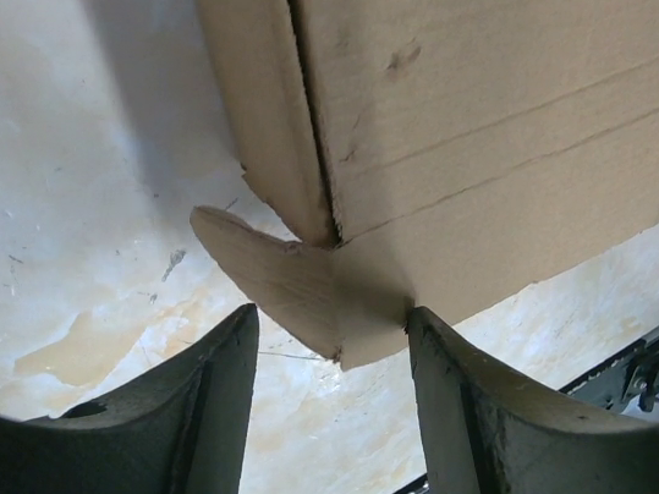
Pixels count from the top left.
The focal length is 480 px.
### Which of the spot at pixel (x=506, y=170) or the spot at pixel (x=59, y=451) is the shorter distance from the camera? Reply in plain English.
The spot at pixel (x=59, y=451) is the nearer one.

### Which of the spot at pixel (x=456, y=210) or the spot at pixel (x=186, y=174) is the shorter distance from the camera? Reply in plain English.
The spot at pixel (x=456, y=210) is the nearer one.

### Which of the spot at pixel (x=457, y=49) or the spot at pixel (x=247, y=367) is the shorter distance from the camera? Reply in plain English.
The spot at pixel (x=457, y=49) is the nearer one.

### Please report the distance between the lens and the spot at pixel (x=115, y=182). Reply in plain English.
About 149 millimetres from the camera.

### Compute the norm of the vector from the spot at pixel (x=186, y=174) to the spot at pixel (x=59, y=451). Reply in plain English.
~123 millimetres

